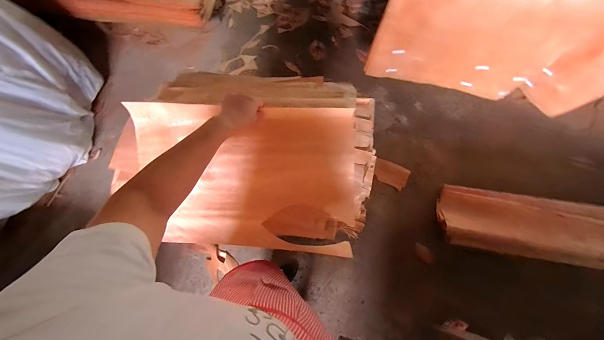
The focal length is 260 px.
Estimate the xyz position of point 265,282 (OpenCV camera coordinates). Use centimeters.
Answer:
(-7.9, 24.8, 57.7)

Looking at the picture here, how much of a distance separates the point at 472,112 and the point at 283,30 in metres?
1.537

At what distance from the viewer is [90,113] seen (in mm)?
1671

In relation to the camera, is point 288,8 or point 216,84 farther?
point 288,8

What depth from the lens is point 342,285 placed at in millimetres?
1333

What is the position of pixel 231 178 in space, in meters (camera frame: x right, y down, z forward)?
(-0.165, 0.021, 0.611)

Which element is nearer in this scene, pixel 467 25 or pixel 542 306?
pixel 467 25

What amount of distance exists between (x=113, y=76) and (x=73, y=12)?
15.58 inches

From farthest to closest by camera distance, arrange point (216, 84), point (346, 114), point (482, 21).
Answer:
1. point (482, 21)
2. point (216, 84)
3. point (346, 114)

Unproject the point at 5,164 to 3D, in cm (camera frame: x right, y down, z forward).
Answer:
(-147.2, -2.8, 130.5)

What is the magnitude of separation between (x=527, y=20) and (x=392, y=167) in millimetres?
878

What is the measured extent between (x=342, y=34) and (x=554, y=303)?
2.099 meters

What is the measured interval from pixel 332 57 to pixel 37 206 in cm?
208.0

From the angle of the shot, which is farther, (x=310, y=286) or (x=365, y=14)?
(x=365, y=14)

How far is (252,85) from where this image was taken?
824 millimetres

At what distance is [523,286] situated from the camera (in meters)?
1.651

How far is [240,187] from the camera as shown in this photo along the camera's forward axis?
1.996 ft

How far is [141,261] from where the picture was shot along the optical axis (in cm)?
27.5

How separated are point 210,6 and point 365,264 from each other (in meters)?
1.745

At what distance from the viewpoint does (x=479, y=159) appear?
6.712ft

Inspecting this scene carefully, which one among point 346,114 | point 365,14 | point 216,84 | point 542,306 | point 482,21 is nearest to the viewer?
point 346,114

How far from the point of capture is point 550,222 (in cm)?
131.4

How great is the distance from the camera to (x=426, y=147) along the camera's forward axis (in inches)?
70.24
